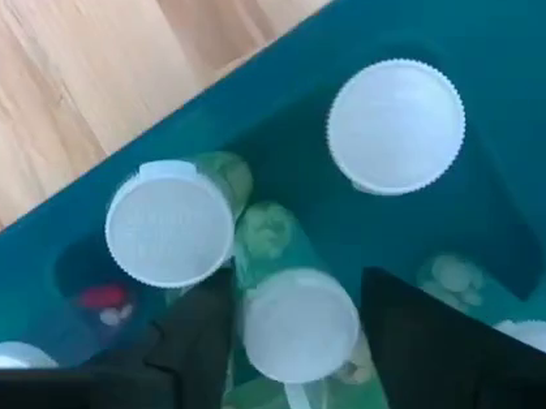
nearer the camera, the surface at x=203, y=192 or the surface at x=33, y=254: the surface at x=203, y=192
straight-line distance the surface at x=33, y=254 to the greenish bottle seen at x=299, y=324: 4.8 in
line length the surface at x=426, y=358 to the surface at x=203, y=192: 2.0 in
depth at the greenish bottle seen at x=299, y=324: 3.7 in
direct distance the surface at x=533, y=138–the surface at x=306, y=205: 3.0 in
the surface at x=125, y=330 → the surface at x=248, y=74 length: 4.3 in
